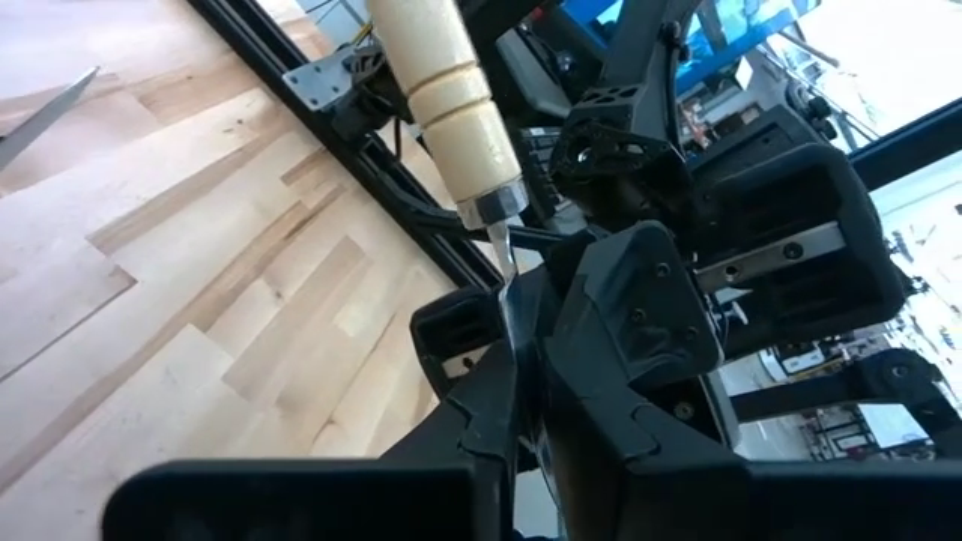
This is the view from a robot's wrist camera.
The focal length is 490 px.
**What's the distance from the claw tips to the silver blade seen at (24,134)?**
It measures 415 millimeters.

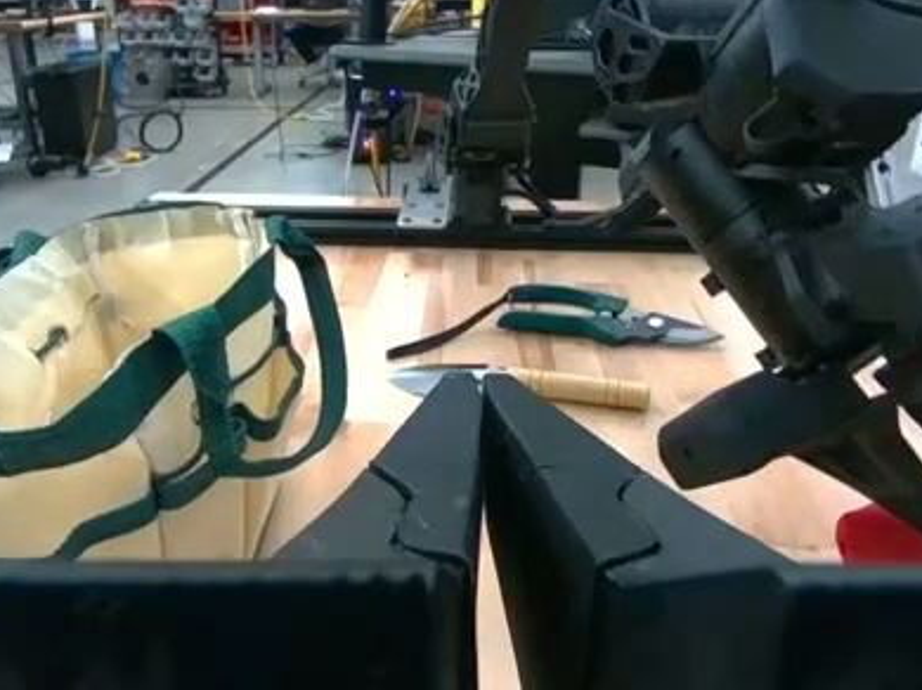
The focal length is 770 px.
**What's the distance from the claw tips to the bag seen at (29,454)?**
It measures 163 millimeters.

